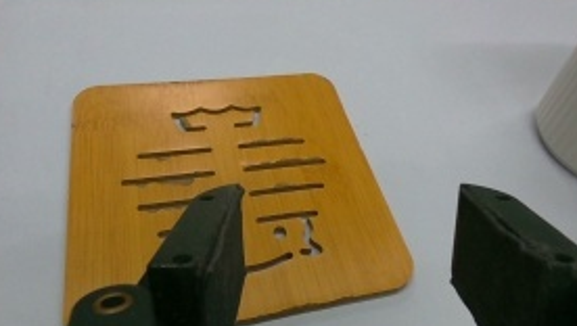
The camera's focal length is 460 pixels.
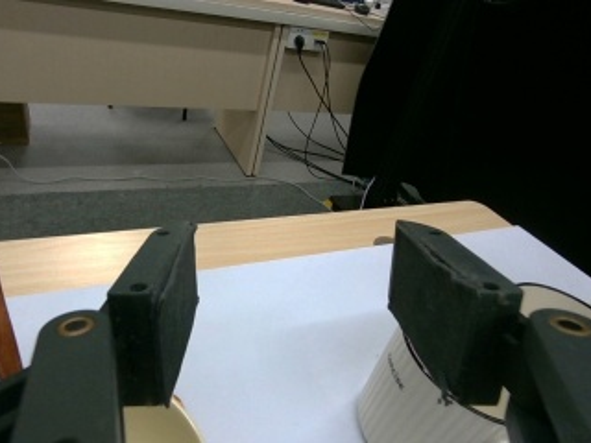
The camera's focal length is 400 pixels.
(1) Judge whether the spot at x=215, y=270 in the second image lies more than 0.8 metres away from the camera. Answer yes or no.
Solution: no
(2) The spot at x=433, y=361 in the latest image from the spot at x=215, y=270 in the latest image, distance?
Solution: 0.319 metres
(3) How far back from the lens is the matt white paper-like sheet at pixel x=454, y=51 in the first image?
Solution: 0.321 metres
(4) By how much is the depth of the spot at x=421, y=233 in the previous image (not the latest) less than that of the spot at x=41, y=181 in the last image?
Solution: 1.291 metres
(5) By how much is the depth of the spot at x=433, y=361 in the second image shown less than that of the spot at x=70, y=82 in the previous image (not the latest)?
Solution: 0.166 metres
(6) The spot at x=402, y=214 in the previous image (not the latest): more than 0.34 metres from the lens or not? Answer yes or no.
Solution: no
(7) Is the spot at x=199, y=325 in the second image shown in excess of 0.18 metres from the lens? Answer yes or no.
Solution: yes
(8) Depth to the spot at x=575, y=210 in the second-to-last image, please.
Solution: 0.233 metres
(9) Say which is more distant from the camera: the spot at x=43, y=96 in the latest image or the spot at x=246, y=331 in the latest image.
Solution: the spot at x=43, y=96 in the latest image
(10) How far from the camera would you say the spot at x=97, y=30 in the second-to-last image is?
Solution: 0.287 metres
